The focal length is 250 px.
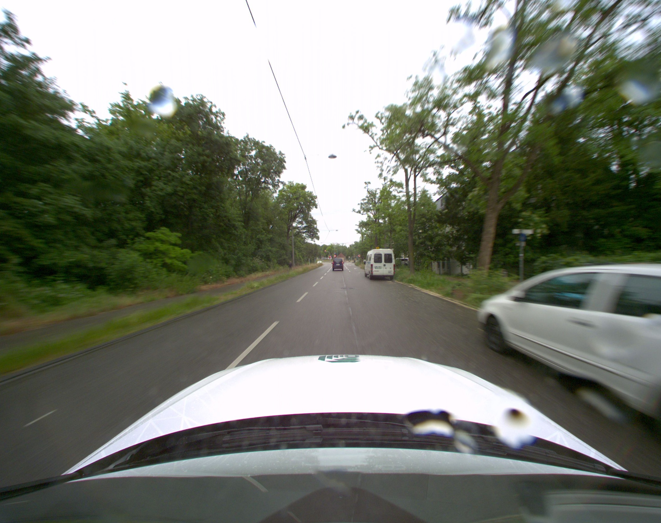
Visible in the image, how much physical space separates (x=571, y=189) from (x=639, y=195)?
3.62m

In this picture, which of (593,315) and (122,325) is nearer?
(593,315)

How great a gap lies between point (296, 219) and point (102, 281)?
43.0m

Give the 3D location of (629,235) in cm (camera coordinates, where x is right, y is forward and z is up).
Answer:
(1850, 1503, 160)

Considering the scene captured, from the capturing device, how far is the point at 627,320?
89.9 inches

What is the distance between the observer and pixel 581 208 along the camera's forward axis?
15067mm

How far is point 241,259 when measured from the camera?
2931 cm

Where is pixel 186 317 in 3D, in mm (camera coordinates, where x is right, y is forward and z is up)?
(-4332, 7633, -1675)

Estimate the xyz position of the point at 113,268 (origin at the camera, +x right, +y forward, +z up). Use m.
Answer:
(-11.15, 13.14, -0.34)

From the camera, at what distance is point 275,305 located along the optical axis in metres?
8.94

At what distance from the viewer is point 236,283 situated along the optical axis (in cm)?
2200

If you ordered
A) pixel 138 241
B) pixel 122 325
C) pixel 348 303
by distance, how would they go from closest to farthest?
1. pixel 122 325
2. pixel 348 303
3. pixel 138 241

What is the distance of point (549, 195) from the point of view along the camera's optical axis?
1388 cm

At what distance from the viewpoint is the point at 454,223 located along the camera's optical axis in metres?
16.9

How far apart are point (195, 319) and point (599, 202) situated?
21871 mm

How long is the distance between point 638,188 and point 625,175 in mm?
1513

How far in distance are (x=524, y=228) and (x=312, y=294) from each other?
507 inches

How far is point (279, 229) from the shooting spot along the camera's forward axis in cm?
6092

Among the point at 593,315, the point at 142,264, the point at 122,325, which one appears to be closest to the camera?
the point at 593,315

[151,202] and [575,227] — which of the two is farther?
[151,202]

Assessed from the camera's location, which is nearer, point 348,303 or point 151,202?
point 348,303

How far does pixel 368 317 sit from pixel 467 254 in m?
12.9

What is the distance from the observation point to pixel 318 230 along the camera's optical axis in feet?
191
